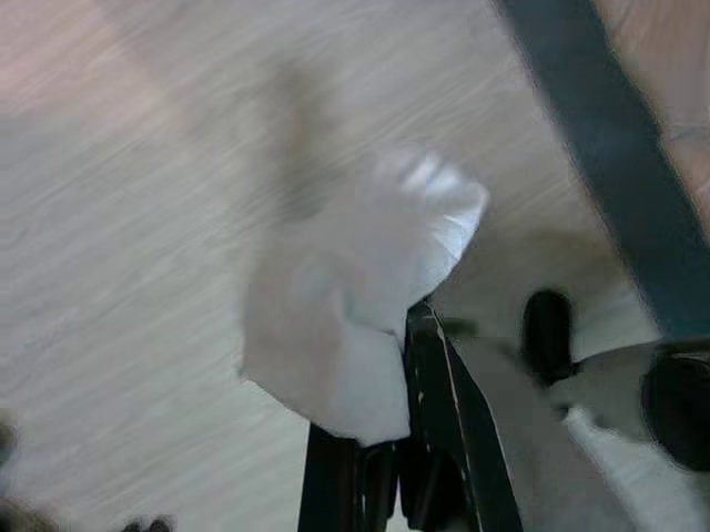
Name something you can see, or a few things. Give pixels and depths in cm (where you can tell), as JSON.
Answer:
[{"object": "crumpled white tissue", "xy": [343, 278]}, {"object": "pale wood floor", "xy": [123, 223], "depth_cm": 63.7}]

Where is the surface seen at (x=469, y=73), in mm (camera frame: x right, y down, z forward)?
(152, -263, 617)

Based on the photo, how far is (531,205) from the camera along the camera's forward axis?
25.14 inches

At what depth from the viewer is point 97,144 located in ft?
2.050

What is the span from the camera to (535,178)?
0.634 m

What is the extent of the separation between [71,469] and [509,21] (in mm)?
906

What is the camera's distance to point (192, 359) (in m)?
0.660

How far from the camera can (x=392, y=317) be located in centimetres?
7.6

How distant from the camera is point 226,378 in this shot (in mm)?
664

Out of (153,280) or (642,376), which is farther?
(153,280)

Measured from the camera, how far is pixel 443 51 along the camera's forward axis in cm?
61.3

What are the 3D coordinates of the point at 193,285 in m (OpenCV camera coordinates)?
(-0.240, 0.031, 0.648)

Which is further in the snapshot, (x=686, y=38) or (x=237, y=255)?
(x=237, y=255)

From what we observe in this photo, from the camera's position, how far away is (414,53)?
61.4 centimetres

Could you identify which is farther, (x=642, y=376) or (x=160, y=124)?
(x=160, y=124)

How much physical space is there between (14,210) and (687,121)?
817mm

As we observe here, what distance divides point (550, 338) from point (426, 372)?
24.74 inches

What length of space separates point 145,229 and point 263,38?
0.314 m
